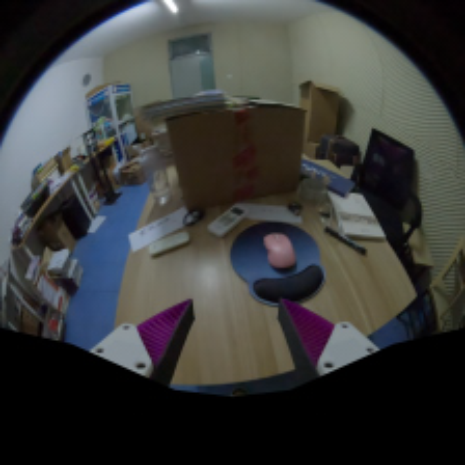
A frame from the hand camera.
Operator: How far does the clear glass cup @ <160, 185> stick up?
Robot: 12.2 centimeters
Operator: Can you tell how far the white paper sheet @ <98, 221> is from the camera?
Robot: 186.8 centimeters
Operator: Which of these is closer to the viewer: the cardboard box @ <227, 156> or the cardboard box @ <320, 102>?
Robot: the cardboard box @ <227, 156>
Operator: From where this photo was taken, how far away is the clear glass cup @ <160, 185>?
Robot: 59.9 centimeters
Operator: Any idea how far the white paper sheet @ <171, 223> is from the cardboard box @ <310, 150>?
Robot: 202.0 centimeters
